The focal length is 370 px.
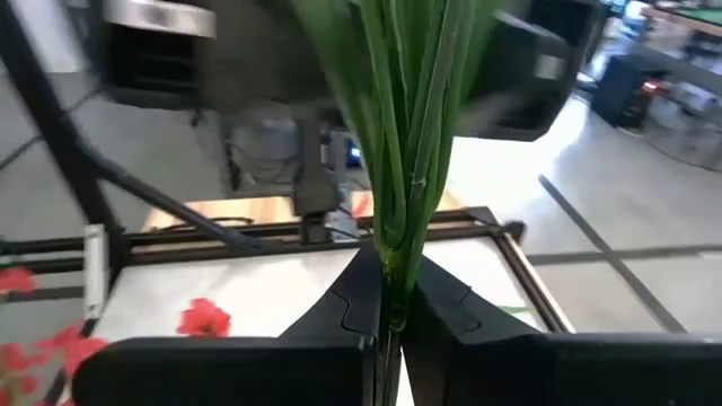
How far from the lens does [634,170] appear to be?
2540mm

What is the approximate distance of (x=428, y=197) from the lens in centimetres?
8.7

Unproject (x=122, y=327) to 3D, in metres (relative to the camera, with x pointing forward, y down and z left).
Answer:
(0.581, 0.203, 0.381)

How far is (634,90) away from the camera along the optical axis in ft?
9.450

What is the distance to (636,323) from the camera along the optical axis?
157.7cm

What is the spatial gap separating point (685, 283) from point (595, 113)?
1.998 metres

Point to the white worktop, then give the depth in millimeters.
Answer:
(271, 287), 649 millimeters

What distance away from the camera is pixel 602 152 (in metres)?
2.734

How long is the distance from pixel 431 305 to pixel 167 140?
2.934 m

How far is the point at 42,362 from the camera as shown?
0.876 ft

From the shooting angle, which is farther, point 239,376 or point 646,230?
point 646,230

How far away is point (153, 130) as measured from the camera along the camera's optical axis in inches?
106.94

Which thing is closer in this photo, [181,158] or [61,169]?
[61,169]

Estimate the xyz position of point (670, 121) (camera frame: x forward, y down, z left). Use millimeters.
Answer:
(3013, -655, -2568)

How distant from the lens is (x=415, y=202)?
88 mm

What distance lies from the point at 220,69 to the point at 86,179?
0.601 meters

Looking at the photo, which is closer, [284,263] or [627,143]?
[284,263]

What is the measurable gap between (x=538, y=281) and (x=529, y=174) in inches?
80.24
